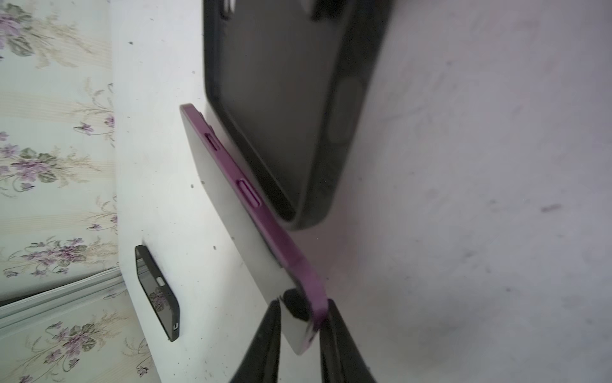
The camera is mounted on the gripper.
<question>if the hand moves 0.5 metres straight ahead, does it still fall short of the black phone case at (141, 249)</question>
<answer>No.</answer>
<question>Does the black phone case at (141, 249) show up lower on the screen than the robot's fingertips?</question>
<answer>No.</answer>
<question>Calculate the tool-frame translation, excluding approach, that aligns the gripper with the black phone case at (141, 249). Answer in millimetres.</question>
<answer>Move 265 millimetres left and 158 millimetres down.</answer>
